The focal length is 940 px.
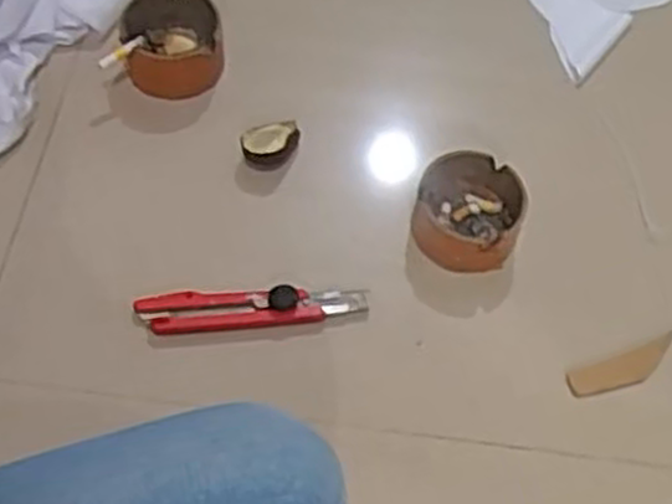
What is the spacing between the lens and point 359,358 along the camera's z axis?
68.3 centimetres

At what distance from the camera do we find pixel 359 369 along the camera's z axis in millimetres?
679

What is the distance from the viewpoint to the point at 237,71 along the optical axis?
799 millimetres

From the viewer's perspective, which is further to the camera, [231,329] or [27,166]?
[27,166]

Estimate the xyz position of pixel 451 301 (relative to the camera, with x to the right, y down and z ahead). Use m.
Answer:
(0.087, 0.037, 0.710)

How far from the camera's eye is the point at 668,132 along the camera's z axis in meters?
0.817

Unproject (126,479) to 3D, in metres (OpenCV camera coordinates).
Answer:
(-0.110, 0.120, 0.495)

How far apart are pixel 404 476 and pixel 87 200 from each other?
1.096 feet

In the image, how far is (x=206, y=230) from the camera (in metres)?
0.740

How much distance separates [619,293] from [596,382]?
0.081 meters

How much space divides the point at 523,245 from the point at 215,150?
261mm

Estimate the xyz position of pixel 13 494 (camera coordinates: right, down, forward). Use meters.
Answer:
(-0.169, 0.127, 0.495)

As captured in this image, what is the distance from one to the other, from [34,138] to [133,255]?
0.140 meters

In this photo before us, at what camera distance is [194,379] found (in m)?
0.669

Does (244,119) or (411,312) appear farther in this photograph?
(244,119)

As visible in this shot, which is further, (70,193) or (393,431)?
(70,193)

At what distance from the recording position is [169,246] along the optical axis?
73.3 cm

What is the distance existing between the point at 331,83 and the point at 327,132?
0.141 ft

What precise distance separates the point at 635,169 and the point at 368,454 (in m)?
0.340

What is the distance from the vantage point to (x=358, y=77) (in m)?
0.778

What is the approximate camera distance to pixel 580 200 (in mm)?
752
